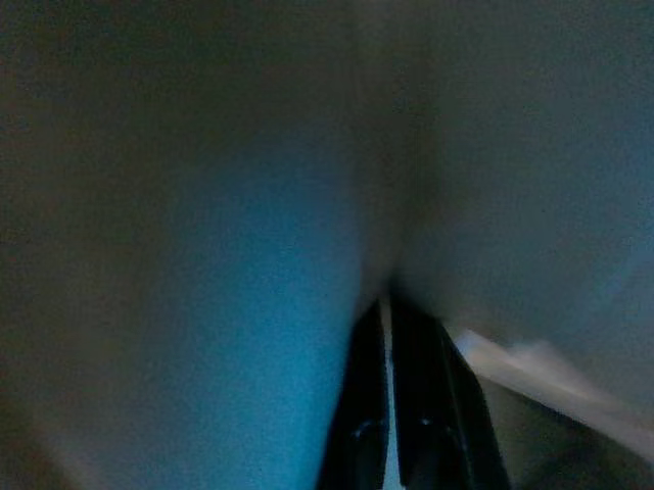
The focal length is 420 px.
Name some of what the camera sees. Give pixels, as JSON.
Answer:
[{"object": "fabric", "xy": [224, 234]}]

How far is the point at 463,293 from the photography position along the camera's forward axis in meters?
0.082

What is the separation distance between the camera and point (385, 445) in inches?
2.80
